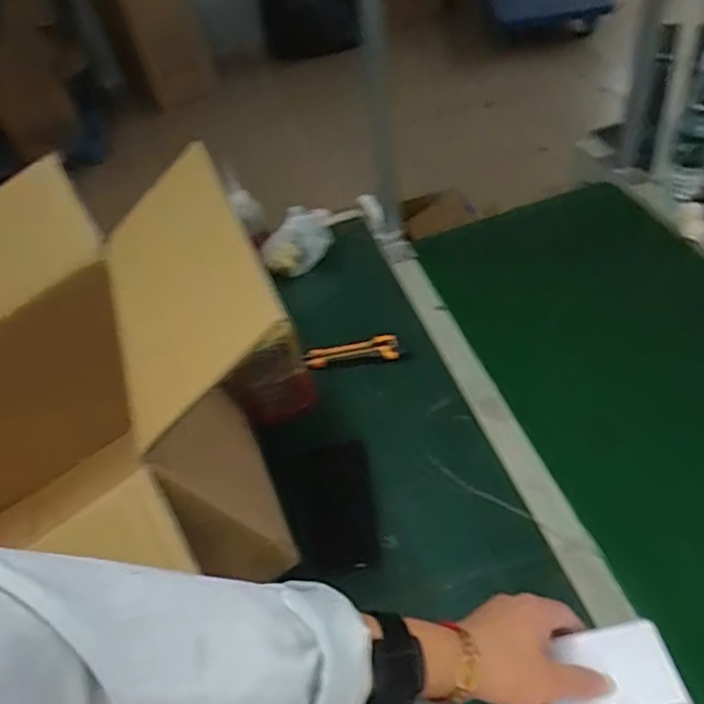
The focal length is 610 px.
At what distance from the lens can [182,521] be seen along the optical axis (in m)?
0.516

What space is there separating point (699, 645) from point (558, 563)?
25.40 inches

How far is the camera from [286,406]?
32.08 inches

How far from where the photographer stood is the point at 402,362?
876mm

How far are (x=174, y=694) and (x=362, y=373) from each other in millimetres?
591

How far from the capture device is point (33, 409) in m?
0.729

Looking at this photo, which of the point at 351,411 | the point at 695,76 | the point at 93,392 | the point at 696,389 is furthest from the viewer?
the point at 696,389

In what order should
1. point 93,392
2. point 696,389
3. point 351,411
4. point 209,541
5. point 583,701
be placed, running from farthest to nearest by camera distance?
1. point 696,389
2. point 351,411
3. point 93,392
4. point 209,541
5. point 583,701

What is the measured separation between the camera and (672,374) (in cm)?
105.9

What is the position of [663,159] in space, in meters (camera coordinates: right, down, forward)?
(0.522, -0.322, 1.026)

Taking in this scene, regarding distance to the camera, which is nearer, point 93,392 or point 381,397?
point 93,392

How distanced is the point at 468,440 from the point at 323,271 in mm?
407

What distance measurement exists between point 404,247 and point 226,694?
0.854 meters

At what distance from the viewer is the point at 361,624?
384 millimetres

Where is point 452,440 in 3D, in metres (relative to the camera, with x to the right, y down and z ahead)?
(0.129, 0.114, 0.790)

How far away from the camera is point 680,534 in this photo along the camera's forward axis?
1097mm

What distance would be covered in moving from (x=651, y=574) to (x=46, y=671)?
3.661 ft

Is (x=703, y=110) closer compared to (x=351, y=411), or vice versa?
(x=351, y=411)

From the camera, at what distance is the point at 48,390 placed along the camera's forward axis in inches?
27.98

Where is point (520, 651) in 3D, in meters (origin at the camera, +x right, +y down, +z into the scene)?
(0.120, 0.214, 0.437)

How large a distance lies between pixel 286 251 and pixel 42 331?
1.479 feet

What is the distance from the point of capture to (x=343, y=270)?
1017 mm

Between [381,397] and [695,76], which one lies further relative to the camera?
[695,76]
